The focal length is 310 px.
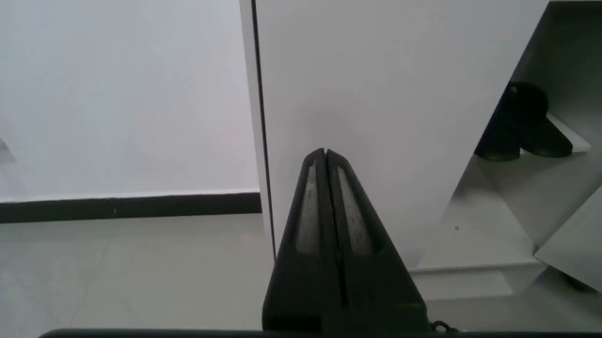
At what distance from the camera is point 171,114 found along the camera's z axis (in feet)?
1.746

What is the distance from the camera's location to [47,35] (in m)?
0.438

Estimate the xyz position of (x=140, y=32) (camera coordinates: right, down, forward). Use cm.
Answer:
(-22.9, -20.1, 44.2)

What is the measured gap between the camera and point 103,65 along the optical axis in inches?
18.52

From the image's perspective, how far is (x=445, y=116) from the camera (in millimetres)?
281

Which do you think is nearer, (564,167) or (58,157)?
(564,167)

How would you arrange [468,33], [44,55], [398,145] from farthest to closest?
1. [44,55]
2. [398,145]
3. [468,33]

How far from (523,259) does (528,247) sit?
0.090 ft

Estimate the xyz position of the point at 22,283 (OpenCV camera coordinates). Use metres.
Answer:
(-0.531, 0.211, 0.589)

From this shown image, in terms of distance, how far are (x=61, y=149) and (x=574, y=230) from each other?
2.753 feet

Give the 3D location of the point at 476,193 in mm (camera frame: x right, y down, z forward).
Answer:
(334, 40, 588)

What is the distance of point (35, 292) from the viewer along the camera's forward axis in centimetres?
57.6

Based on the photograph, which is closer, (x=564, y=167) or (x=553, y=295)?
(x=564, y=167)

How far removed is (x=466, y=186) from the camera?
602mm

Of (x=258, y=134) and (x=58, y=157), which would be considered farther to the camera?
(x=58, y=157)

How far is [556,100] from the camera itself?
0.457 m

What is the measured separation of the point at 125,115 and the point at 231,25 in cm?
24.7

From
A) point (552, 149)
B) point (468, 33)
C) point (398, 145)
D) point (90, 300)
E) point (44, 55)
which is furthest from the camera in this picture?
point (90, 300)

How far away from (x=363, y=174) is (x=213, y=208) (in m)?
0.448

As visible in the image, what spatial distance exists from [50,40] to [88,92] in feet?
0.273

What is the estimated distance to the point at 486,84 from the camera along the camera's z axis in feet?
0.864

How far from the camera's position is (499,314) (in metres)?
0.567

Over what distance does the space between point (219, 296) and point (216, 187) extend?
216mm
